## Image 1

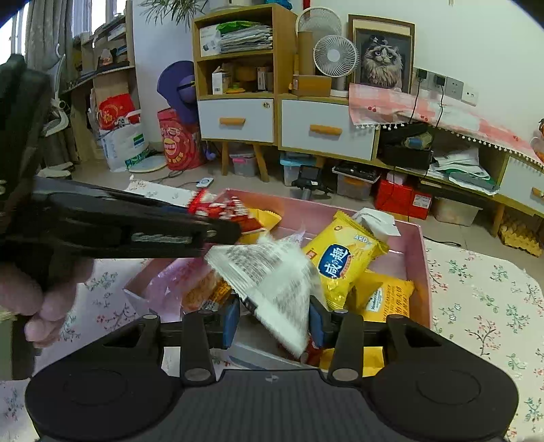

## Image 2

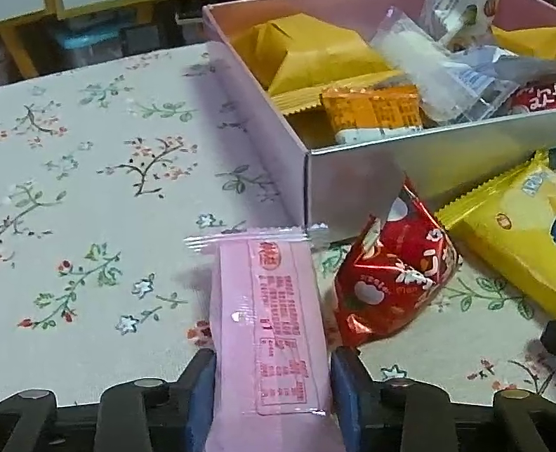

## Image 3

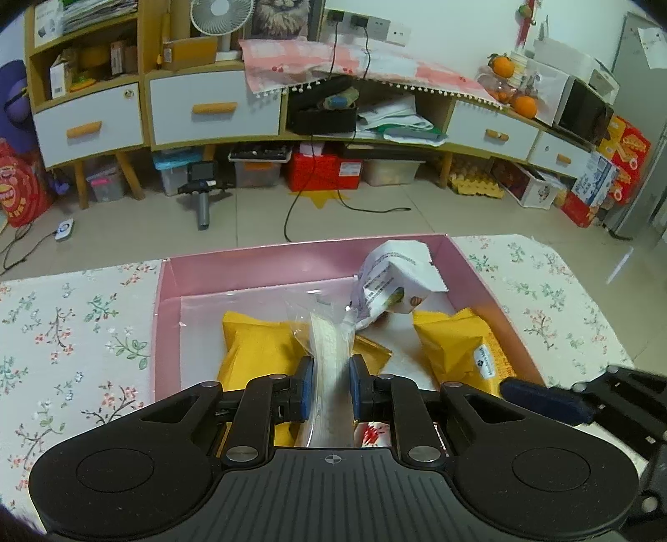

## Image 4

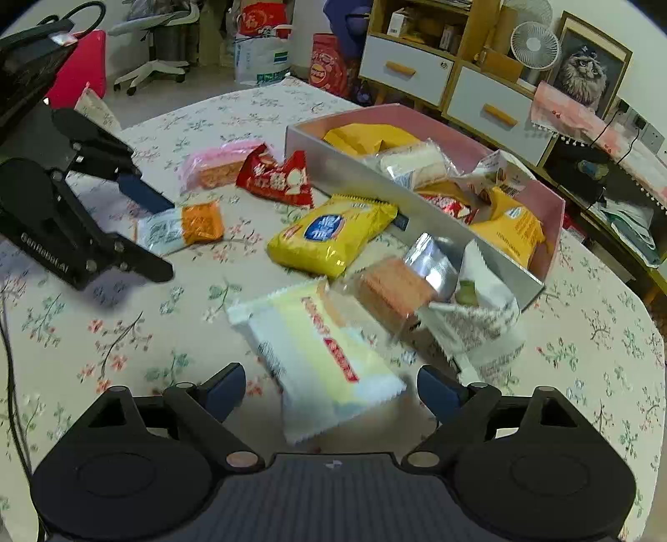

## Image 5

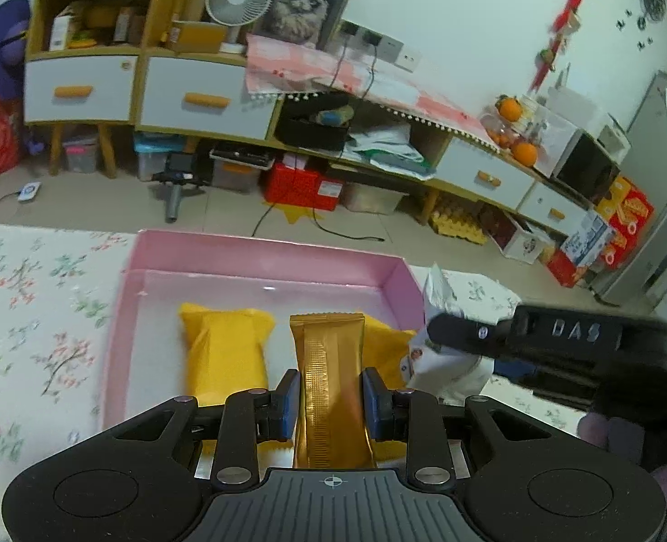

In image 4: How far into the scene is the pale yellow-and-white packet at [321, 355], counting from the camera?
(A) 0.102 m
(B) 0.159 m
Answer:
(B) 0.159 m
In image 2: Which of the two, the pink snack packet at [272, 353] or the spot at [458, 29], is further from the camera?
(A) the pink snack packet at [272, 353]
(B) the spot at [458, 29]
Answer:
(B) the spot at [458, 29]
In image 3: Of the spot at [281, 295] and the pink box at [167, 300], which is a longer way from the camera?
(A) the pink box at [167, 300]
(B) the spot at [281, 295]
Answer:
(B) the spot at [281, 295]
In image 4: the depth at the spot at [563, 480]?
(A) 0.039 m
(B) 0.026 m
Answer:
(A) 0.039 m
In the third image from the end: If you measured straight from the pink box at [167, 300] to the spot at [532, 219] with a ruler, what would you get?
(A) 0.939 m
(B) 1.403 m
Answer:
(B) 1.403 m
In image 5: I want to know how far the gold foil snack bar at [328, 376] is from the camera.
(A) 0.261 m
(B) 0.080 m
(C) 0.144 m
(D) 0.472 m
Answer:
(C) 0.144 m
